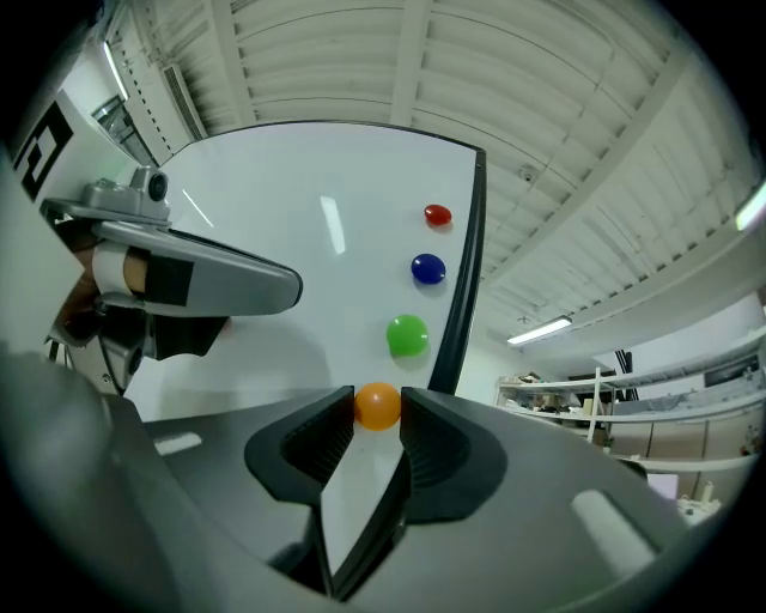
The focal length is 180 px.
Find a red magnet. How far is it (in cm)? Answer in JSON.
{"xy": [438, 214], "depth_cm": 16.9}
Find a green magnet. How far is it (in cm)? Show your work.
Position in the image: (408, 337)
Edges: (407, 315), (407, 357)
Size in pixels = 357 - 315 = 42 px
True size ≈ 2.8 cm
Depth = focal length × true size / size in pixels = 180 × 2.8 / 42 = 12.0 cm
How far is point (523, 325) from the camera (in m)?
2.496
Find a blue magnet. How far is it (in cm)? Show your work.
Position in the image: (429, 268)
Edges: (411, 269), (444, 269)
Size in pixels = 444 - 411 = 33 px
True size ≈ 2.7 cm
Depth = focal length × true size / size in pixels = 180 × 2.7 / 33 = 14.7 cm
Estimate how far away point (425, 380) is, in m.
0.115
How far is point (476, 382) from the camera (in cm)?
257.8
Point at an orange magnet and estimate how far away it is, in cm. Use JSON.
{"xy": [377, 405], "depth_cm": 9.9}
